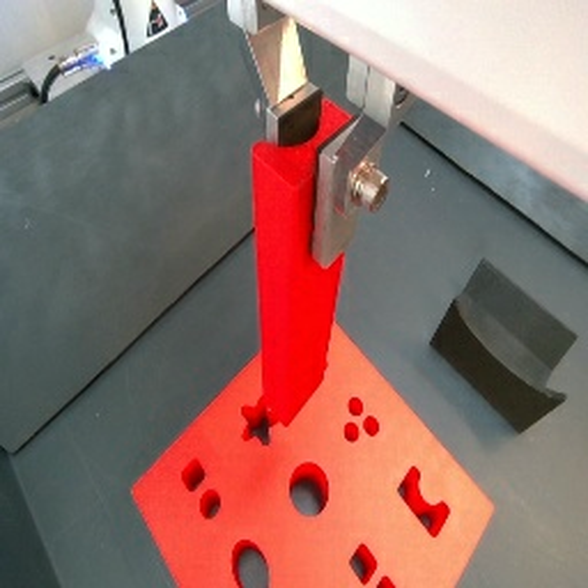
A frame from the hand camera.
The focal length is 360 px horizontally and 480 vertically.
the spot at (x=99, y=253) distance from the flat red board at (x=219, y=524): 23.9 cm
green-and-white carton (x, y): green-and-white carton not visible
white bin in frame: no
